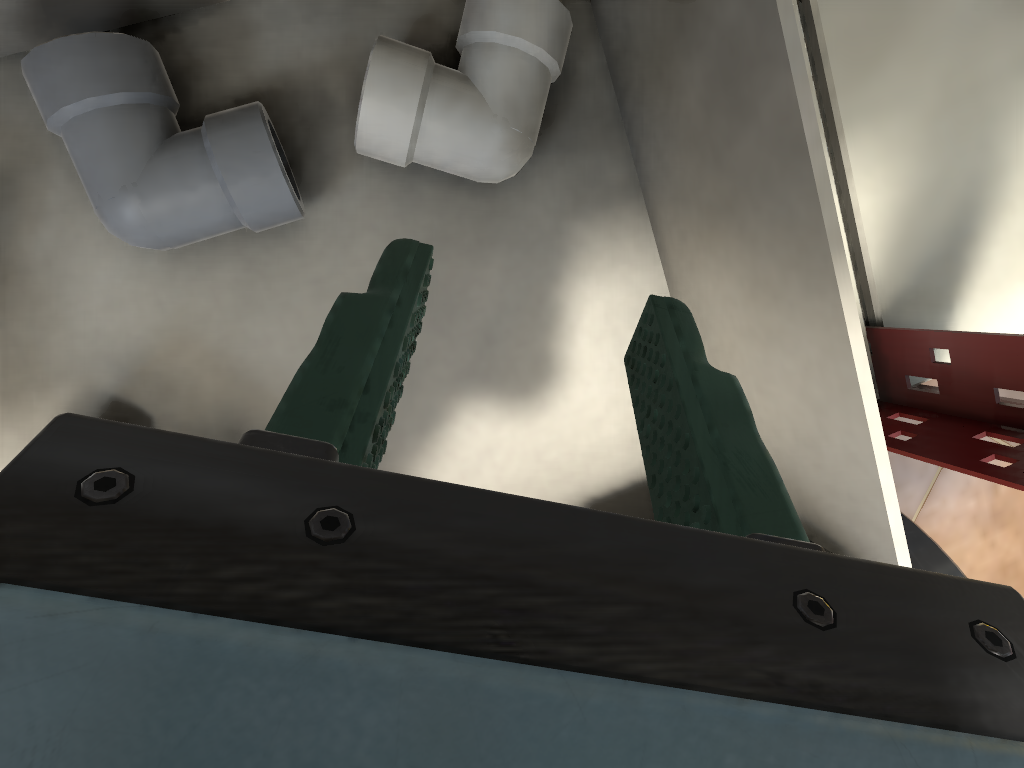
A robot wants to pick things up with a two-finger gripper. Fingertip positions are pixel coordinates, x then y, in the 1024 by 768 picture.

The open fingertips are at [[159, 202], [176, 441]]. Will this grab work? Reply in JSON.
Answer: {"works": false, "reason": "finger_hits_object"}

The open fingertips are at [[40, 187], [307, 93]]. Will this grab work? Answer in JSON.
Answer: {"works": true}

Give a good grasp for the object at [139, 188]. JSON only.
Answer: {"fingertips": [[168, 28], [200, 282]]}

